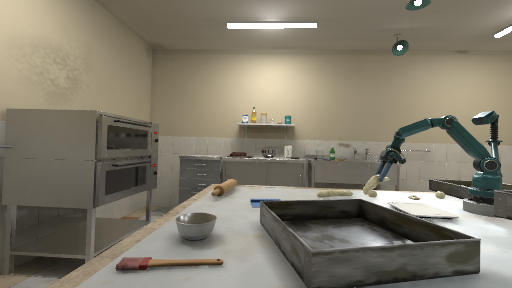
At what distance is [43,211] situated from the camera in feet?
7.133

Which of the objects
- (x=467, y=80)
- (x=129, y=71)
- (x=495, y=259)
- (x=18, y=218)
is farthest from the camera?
(x=467, y=80)

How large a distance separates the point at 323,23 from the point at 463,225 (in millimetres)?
2929

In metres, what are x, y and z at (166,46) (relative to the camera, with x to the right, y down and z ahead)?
(-1.499, -1.633, 3.933)

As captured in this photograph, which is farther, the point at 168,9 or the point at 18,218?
the point at 168,9

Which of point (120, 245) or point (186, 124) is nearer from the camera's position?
point (120, 245)

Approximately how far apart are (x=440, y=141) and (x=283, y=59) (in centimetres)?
283.9

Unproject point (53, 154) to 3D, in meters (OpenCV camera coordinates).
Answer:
(-1.553, 0.081, 1.801)

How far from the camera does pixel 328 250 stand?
0.416 meters

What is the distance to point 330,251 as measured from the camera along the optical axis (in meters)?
0.417

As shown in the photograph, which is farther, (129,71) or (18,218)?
(129,71)

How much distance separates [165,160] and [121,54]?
68.03 inches

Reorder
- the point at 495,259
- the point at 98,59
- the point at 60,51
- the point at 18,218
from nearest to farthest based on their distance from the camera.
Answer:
the point at 495,259, the point at 18,218, the point at 60,51, the point at 98,59

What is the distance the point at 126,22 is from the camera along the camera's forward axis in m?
3.193

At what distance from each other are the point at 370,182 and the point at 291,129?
2810 mm

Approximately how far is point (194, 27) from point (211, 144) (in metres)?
1.776

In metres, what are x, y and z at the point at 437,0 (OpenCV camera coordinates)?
(1.966, -1.554, 2.543)

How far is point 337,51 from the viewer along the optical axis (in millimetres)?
3864

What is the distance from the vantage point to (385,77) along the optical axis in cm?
381.1

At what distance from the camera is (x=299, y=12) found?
9.323ft

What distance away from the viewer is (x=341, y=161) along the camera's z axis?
126.40 inches

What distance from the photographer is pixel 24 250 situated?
185.5 centimetres

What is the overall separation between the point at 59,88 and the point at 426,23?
4283mm
